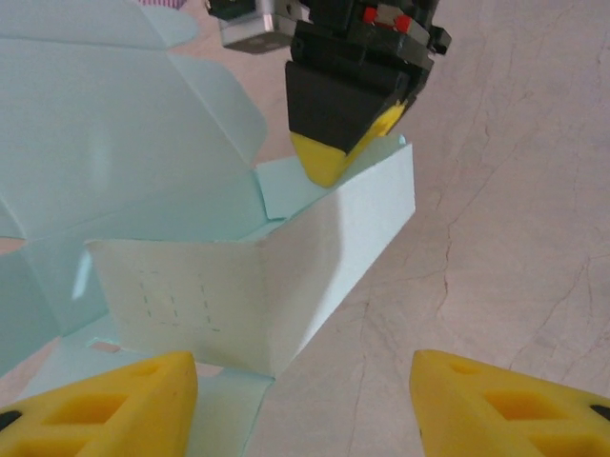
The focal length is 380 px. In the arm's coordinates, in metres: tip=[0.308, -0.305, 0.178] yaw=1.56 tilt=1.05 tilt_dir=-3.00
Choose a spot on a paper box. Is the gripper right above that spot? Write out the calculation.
Paper box: pixel (238, 287)
Going straight down, the gripper lands at: (371, 428)
Error right in the picture ≈ -0.014 m
Error up in the picture ≈ 0.020 m
Picture right, in the arm's axes = (cos(yaw), sin(yaw)) = (cos(1.56), sin(1.56)) = (0.011, 1.000)
Picture up, in the arm's axes = (-sin(yaw), cos(yaw)) = (-1.000, 0.011)
Move = error right * picture right + error up * picture up = -0.014 * (0.011, 1.000) + 0.020 * (-1.000, 0.011) = (-0.020, -0.014) m
New position = tip + move = (0.308, -0.305) + (-0.020, -0.014) = (0.288, -0.319) m
Distance to move = sqrt((-0.020)^2 + (-0.014)^2) = 0.024 m
Lined up (within 0.02 m)? 0.024 >= 0.02, so no
